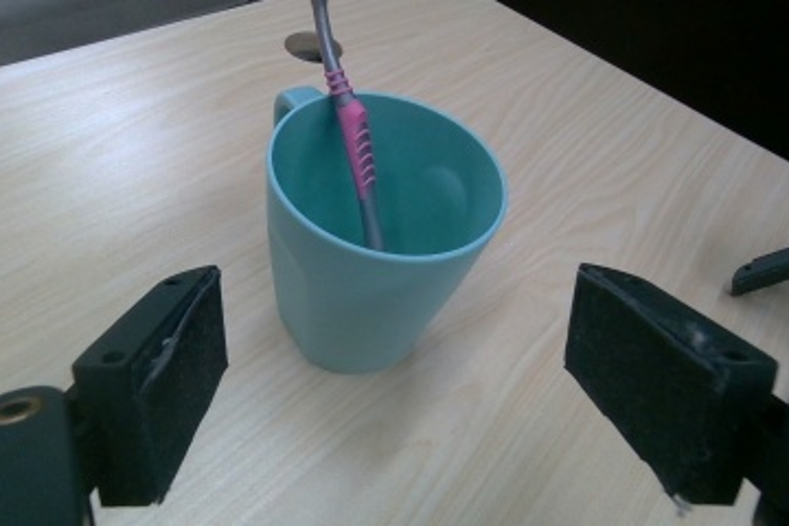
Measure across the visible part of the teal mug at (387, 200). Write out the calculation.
Physical size ≈ 12.0 cm
Edges: (387, 95), (387, 367)
Apparent size = 367 − 95 = 272 px
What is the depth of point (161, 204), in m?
0.271
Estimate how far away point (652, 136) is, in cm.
40.3
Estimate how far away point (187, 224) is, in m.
0.266
